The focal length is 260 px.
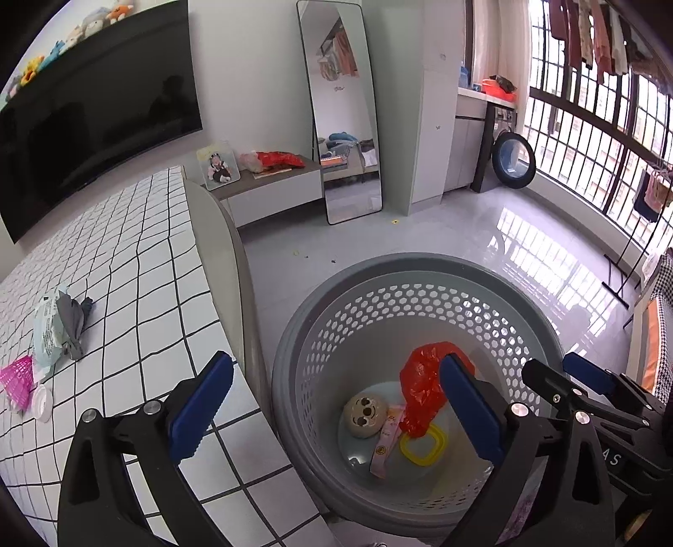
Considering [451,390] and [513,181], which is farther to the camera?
[513,181]

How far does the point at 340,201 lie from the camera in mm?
1525

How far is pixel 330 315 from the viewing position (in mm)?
248

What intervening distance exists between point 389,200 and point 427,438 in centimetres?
159.8

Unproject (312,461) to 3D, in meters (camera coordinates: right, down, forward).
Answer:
(-0.015, 0.111, 0.131)

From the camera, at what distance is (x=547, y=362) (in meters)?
0.176

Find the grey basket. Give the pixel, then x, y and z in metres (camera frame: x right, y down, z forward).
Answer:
[295,337], at (-0.033, 0.044, 0.200)

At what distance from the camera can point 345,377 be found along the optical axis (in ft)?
1.082

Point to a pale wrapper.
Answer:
(51, 333)

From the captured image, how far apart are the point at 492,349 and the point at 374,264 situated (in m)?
0.179

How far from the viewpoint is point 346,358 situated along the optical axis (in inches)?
12.07

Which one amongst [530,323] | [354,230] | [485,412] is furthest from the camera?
[354,230]

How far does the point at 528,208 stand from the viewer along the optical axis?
184.5 cm

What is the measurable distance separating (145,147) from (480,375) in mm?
1505

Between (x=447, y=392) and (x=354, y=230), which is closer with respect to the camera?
(x=447, y=392)

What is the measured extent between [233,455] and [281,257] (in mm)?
1290

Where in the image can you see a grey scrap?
(74,324)

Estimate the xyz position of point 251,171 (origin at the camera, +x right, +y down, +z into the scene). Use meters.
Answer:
(-0.472, -0.608, 1.285)

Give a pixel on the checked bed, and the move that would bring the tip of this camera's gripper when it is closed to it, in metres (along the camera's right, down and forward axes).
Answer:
(147, 274), offset (-0.202, -0.043, 0.092)

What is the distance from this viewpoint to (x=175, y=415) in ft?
0.198

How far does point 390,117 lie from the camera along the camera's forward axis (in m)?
1.303
